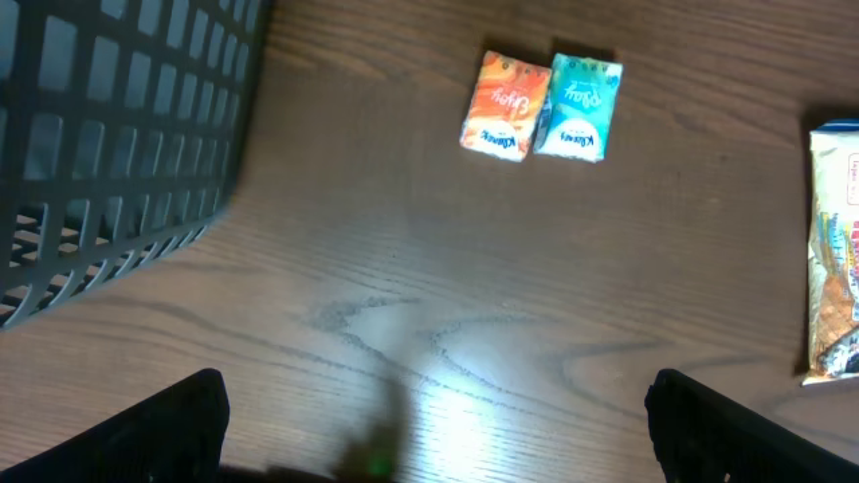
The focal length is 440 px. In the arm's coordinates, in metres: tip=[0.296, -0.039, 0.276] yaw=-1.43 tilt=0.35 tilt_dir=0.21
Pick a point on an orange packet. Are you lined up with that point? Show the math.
Orange packet: at (508, 98)
Going straight down, the gripper lands at: (440, 245)
Error right in the picture: about 0.050 m
Error up in the picture: about 0.119 m
Picture right, in the arm's axes = (cos(yaw), sin(yaw)) = (cos(-1.43), sin(-1.43)) = (0.140, -0.990)
Picture up, in the arm's axes = (-sin(yaw), cos(yaw)) = (0.990, 0.140)
Move = error right * picture right + error up * picture up = 0.050 * (0.140, -0.990) + 0.119 * (0.990, 0.140) = (0.125, -0.033) m
Goal = tip + move = (0.296, -0.039) + (0.125, -0.033) = (0.421, -0.072) m
Distance to move = sqrt(0.125^2 + (-0.033)^2) = 0.129 m
Lined up (within 0.02 m)? 0.129 >= 0.02, so no
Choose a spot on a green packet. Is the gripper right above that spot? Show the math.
Green packet: at (577, 113)
Going straight down, the gripper lands at: (440, 245)
Error right in the picture: about 0.102 m
Error up in the picture: about 0.107 m
Picture right, in the arm's axes = (cos(yaw), sin(yaw)) = (cos(-1.43), sin(-1.43)) = (0.140, -0.990)
Picture up, in the arm's axes = (-sin(yaw), cos(yaw)) = (0.990, 0.140)
Move = error right * picture right + error up * picture up = 0.102 * (0.140, -0.990) + 0.107 * (0.990, 0.140) = (0.120, -0.086) m
Goal = tip + move = (0.296, -0.039) + (0.120, -0.086) = (0.416, -0.125) m
Distance to move = sqrt(0.120^2 + (-0.086)^2) = 0.148 m
Lined up (within 0.02 m)? 0.148 >= 0.02, so no
